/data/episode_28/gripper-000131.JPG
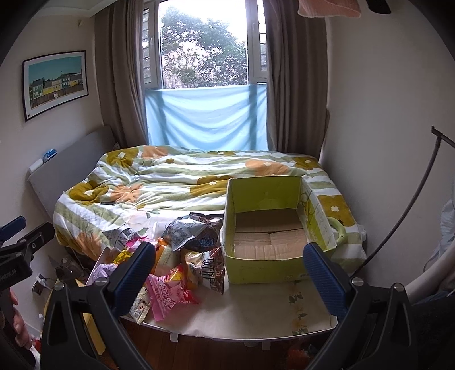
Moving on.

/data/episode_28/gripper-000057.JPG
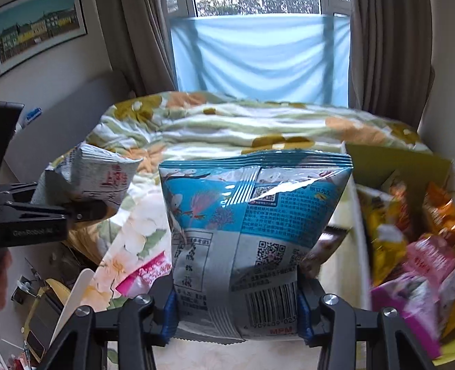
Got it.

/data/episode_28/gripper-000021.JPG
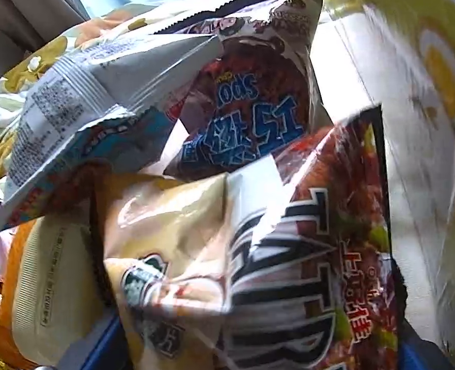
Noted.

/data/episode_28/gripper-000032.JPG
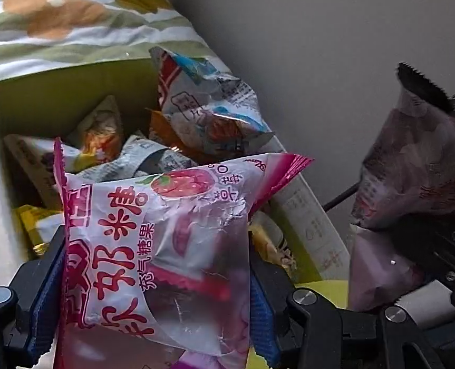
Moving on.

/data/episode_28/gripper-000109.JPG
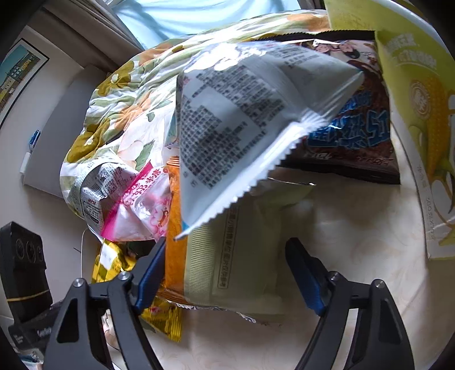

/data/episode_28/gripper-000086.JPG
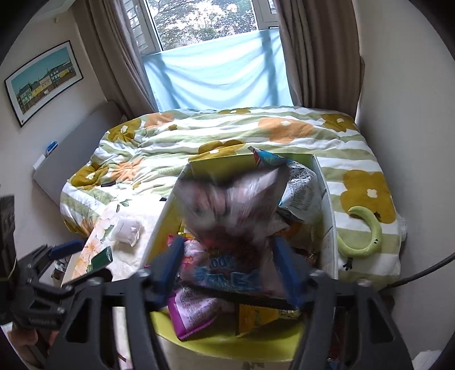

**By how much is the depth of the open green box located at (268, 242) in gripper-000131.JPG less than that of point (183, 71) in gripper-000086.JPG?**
73.0 cm

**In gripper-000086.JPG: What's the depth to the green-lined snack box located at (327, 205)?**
Roughly 20.9 cm

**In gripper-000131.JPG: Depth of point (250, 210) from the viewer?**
Roughly 60.8 cm

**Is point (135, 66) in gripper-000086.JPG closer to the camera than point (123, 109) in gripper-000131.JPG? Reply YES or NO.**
YES

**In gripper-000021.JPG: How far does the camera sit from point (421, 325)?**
Roughly 10.0 cm

